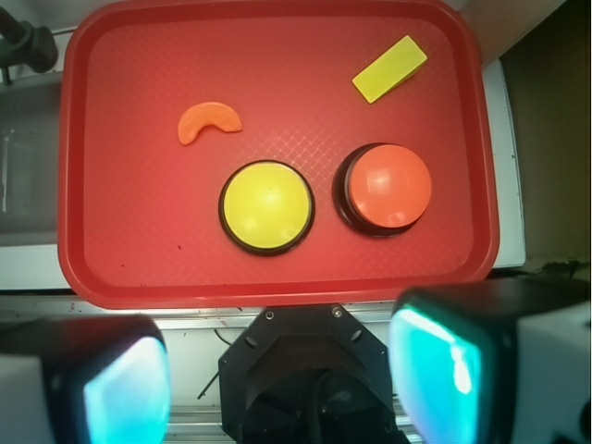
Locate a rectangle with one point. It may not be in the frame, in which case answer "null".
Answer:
(389,68)
